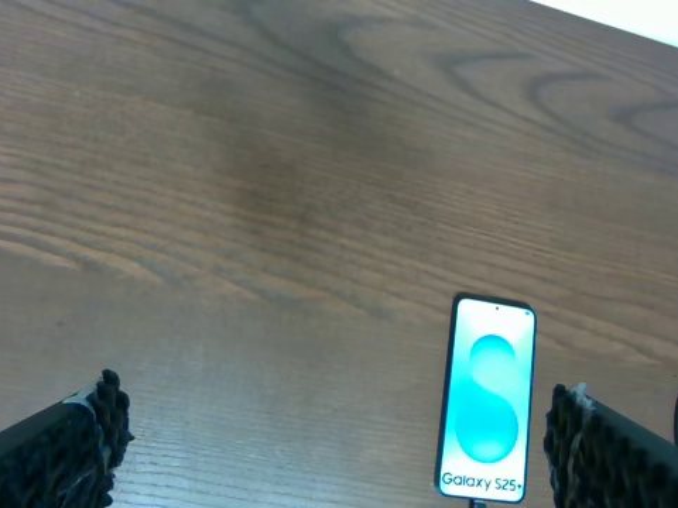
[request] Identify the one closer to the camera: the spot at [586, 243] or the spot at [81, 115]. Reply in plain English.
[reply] Should be the spot at [81, 115].
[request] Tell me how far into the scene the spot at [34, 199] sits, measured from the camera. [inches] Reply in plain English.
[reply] 13.3 inches from the camera.
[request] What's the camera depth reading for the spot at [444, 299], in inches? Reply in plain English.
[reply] The depth is 15.4 inches.
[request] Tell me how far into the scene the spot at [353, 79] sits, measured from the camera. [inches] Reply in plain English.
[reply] Looks like 16.3 inches.
